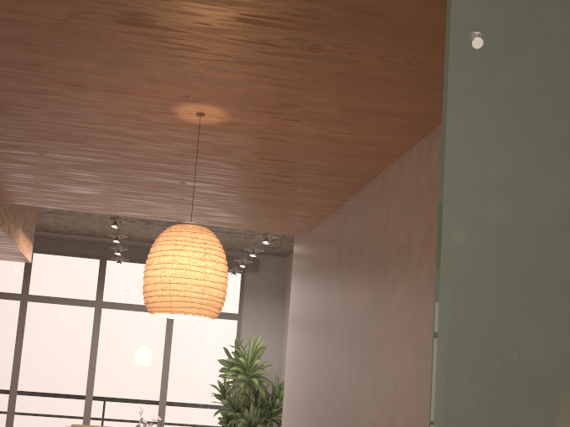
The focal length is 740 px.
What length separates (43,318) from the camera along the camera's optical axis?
1006 cm

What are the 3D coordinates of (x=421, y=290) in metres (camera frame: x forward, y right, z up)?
(3.68, 0.67, -0.38)

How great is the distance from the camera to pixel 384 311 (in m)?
4.18

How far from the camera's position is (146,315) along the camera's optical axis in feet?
34.0

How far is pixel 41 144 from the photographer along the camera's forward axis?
4428 millimetres

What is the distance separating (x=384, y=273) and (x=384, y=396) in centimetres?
71

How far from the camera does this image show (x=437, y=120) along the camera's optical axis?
3.67 m

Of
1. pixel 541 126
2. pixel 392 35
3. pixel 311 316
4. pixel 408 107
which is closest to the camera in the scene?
pixel 541 126

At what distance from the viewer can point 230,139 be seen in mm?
4125

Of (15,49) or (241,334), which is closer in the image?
(15,49)

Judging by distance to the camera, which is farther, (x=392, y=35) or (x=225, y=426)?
(x=225, y=426)

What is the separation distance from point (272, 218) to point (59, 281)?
536 centimetres

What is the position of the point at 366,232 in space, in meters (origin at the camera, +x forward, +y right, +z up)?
(4.70, 0.51, -0.12)

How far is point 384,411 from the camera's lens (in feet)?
13.0

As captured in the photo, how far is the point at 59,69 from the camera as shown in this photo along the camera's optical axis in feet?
11.0

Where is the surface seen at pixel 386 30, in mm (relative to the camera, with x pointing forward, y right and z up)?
(2834, 374, 671)

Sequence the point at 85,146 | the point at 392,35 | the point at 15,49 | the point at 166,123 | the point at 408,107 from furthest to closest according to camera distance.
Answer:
the point at 85,146 > the point at 166,123 > the point at 408,107 > the point at 15,49 > the point at 392,35

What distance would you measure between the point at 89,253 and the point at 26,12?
7821 mm

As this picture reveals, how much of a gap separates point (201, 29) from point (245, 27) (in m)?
0.17

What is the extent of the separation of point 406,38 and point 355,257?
2.20m

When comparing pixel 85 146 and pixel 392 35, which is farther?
pixel 85 146

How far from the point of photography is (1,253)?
7.49m

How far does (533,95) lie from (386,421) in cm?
317
